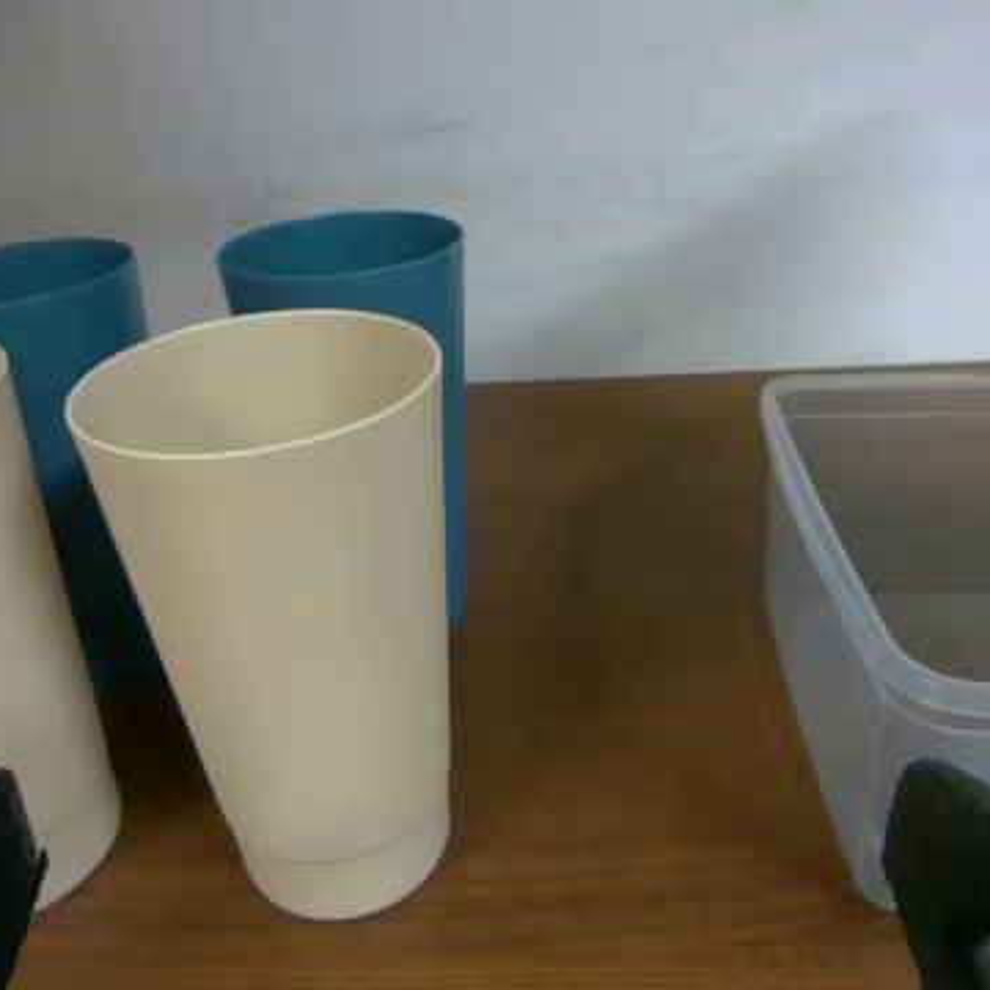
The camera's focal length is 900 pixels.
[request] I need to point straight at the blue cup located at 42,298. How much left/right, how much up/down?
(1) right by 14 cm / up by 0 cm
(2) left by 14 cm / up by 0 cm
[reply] (2) left by 14 cm / up by 0 cm
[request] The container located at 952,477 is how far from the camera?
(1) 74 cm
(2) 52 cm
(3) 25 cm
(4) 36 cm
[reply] (4) 36 cm
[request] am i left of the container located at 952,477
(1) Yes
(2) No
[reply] (1) Yes
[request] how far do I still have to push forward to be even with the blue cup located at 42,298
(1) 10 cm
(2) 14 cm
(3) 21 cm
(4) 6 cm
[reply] (3) 21 cm
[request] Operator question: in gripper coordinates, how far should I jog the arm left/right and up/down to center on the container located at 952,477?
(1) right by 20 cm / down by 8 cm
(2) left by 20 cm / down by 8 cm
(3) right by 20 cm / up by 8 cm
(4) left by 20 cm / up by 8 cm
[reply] (1) right by 20 cm / down by 8 cm
